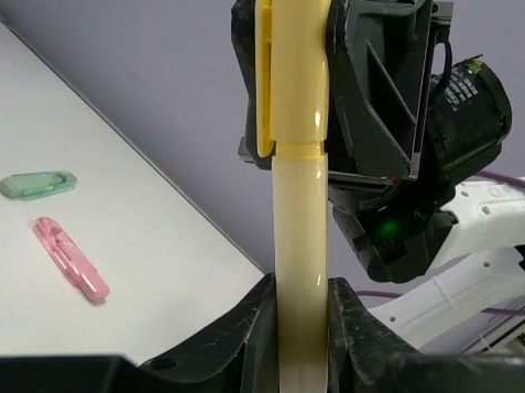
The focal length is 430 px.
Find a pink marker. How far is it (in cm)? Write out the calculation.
Position in the image: (61, 247)
Opposite edges: (37, 219), (103, 299)
Apparent size = √((103 − 37)² + (299 − 219)²) = 104 px
True size ≈ 11.0 cm
Distance = focal length × true size / apparent size = 430 × 11.0 / 104 = 45.5 cm
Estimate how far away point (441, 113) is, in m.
0.25
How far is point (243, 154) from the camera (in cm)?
18.4
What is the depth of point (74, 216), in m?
0.50
